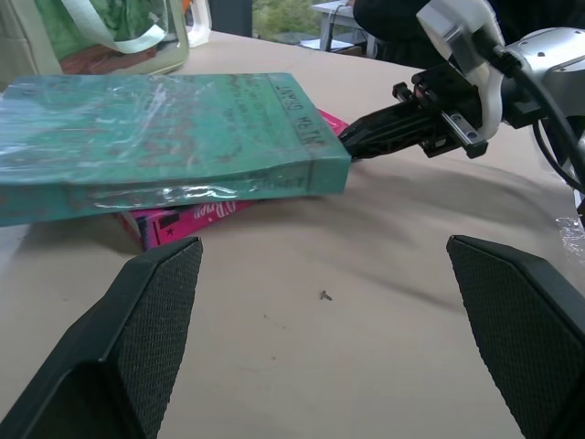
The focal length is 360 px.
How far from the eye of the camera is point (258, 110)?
0.978 feet

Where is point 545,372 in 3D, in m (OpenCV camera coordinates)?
(0.046, 0.028, 0.064)

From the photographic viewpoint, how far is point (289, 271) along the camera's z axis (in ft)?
0.700

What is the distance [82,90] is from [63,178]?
5.46 inches

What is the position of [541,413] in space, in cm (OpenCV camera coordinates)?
(4.6, 3.6, 6.5)

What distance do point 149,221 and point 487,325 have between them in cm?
18.5

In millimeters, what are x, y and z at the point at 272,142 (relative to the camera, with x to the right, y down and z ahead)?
(-14, -56, 259)

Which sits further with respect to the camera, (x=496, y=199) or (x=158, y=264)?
(x=496, y=199)

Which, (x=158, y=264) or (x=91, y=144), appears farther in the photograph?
(x=91, y=144)

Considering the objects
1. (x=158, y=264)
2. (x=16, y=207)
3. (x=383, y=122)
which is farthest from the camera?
(x=383, y=122)

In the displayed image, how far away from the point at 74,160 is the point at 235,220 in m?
0.104

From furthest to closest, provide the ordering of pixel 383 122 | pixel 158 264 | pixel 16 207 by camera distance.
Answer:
1. pixel 383 122
2. pixel 16 207
3. pixel 158 264

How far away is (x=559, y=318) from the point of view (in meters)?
0.061

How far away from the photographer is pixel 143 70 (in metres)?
0.434

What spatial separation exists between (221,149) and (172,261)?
176 millimetres

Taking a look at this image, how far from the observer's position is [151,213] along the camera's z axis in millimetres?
216

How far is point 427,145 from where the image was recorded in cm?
29.1

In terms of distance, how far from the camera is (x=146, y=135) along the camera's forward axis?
249mm

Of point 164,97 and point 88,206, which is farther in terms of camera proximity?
point 164,97

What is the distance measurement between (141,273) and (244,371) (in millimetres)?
107

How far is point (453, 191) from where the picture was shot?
0.978 feet

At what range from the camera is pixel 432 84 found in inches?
10.87

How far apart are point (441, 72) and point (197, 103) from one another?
19.6cm
